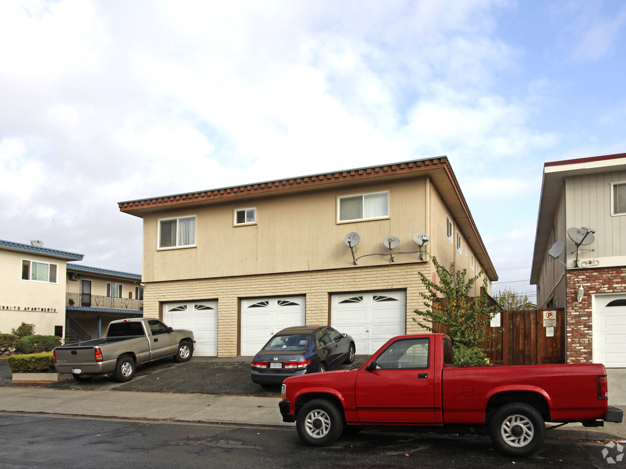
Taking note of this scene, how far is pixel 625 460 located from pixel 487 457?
67.2 inches

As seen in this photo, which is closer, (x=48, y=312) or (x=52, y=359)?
(x=52, y=359)

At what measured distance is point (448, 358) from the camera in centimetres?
815

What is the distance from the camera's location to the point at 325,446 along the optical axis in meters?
8.13

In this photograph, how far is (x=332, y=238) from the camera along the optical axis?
17925 millimetres

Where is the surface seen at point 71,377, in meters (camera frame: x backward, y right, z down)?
(-17.51, -7.75, 4.58)

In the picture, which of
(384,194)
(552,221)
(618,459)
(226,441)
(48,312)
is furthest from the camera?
(48,312)

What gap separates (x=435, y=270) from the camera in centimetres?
1695

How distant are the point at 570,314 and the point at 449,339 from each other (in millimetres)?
7682

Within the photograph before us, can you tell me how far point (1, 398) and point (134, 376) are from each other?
348 centimetres

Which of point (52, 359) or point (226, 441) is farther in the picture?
point (52, 359)

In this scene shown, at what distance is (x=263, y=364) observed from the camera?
520 inches

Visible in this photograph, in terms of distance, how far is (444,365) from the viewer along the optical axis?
7.80 metres

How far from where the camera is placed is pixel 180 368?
1733 centimetres

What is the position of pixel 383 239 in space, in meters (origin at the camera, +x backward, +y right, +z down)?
(-17.09, 2.19, 0.15)

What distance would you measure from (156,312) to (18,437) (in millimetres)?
11402

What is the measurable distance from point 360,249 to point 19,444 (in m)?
11.0

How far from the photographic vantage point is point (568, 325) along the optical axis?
14.7 metres

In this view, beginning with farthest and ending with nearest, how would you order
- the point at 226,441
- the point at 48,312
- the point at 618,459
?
the point at 48,312
the point at 226,441
the point at 618,459

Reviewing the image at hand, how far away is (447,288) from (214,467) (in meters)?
7.04

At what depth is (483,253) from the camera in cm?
3070

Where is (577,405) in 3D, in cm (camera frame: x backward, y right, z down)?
(-694, 335, 217)

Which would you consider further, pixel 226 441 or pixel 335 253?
pixel 335 253
